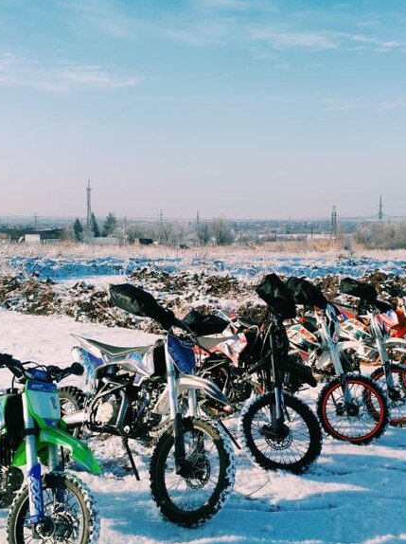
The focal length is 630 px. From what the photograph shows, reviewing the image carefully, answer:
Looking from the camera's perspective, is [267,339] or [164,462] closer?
[164,462]

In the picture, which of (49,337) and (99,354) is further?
(49,337)

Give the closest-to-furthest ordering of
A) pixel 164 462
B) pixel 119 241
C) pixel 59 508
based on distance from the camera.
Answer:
1. pixel 59 508
2. pixel 164 462
3. pixel 119 241

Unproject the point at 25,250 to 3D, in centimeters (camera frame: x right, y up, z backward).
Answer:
(-865, 100, -3074)

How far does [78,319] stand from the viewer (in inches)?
572

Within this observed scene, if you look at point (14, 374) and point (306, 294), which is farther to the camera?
point (306, 294)

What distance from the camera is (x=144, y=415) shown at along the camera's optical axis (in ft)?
16.1

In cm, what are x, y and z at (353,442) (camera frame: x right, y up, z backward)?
(145, -165, -603)

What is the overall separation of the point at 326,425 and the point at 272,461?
101 centimetres

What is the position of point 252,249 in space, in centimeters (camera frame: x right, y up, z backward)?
(251, 110, -3224)

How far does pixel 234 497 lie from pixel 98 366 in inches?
58.7

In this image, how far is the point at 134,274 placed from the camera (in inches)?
815

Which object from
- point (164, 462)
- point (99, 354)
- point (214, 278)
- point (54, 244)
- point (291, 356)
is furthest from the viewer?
point (54, 244)

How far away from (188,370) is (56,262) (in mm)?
21508

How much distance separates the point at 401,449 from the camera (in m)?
5.94

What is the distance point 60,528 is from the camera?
351cm

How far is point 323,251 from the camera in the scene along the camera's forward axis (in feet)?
97.3

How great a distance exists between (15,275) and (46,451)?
18429 mm

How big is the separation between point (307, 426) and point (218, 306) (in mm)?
9199

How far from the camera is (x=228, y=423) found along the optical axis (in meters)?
6.41

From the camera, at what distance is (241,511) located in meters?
4.54

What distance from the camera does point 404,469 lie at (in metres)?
5.44

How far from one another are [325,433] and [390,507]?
1651mm
